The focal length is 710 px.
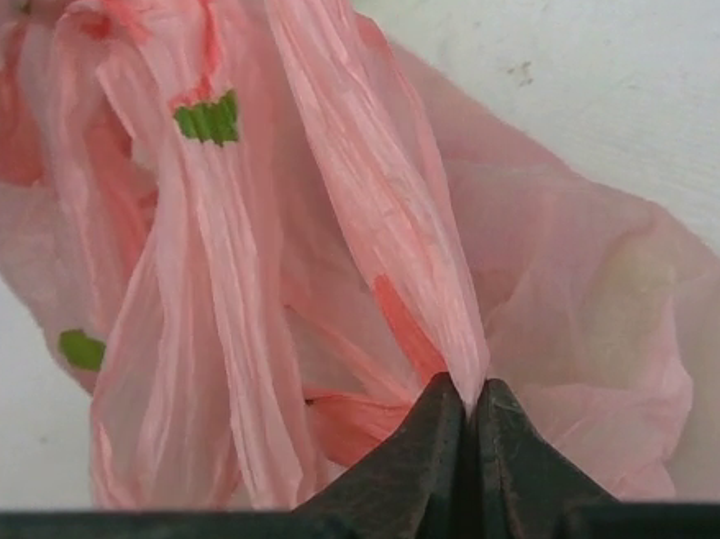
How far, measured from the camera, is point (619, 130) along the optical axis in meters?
0.341

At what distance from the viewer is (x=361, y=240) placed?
145 mm

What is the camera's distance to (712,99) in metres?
0.327

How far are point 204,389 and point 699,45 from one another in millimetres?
307

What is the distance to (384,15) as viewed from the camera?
431mm

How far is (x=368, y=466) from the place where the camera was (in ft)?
0.307

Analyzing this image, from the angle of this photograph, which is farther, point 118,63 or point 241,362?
point 118,63

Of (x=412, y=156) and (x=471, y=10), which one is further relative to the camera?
(x=471, y=10)

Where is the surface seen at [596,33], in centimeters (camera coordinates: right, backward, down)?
(12.5, -36.7, -12.5)

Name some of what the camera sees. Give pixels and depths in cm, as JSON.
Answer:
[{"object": "bag handle", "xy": [468, 395], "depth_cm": 12.6}]

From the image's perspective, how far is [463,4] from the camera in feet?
1.349

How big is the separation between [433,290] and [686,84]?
26.7 cm

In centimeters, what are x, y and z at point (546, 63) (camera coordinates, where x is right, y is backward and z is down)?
(10.0, -37.3, -11.0)

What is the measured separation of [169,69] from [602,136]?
9.57 inches

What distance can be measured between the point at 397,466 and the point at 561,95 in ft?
1.016

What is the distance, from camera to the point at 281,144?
0.167 metres

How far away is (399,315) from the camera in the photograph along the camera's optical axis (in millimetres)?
142

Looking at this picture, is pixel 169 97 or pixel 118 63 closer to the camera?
pixel 169 97
